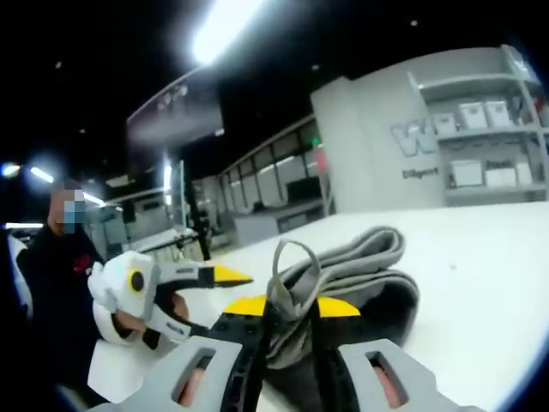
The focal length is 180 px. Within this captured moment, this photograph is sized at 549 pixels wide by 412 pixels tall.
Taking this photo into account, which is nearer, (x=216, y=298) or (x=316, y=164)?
(x=216, y=298)

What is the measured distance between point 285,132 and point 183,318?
434.9 centimetres

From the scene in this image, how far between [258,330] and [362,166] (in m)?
2.577

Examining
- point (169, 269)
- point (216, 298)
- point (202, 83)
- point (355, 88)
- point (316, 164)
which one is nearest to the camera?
point (169, 269)

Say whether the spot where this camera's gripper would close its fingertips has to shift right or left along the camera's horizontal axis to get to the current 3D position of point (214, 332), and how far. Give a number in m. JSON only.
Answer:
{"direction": "left", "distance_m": 0.044}

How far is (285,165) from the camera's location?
14.138 feet

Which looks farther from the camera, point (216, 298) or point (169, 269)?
point (216, 298)

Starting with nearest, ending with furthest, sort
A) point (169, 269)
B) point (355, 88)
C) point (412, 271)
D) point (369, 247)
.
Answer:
point (369, 247)
point (169, 269)
point (412, 271)
point (355, 88)

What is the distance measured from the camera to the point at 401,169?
6.795ft

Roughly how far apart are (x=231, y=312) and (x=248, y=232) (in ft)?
8.518

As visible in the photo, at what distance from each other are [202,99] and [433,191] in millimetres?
2548

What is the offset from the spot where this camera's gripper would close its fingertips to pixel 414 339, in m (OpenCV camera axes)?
(0.135, 0.089, 0.002)

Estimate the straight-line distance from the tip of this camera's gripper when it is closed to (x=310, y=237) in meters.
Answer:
0.582

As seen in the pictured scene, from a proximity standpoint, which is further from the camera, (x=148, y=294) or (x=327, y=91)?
(x=327, y=91)

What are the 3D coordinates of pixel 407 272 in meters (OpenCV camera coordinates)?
(0.229, 0.112, 0.275)

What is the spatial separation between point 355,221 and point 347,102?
223.5 cm

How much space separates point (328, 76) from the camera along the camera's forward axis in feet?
7.345

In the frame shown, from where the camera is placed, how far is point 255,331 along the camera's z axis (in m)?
0.070

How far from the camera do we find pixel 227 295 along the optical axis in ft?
1.138

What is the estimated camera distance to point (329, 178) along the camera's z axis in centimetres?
270.2

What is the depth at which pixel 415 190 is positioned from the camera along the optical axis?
1.976 metres

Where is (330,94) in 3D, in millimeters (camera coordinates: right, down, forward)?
(685, -1838, 2339)

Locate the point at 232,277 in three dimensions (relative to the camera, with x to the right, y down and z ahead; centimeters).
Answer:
(-6.3, 7.5, 19.6)

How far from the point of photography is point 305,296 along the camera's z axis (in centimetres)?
10.1

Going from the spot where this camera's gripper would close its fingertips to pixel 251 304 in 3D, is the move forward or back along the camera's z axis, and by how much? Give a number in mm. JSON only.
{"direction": "back", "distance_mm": 34}

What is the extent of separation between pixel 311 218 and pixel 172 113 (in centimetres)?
235.2

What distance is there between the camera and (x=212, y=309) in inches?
11.57
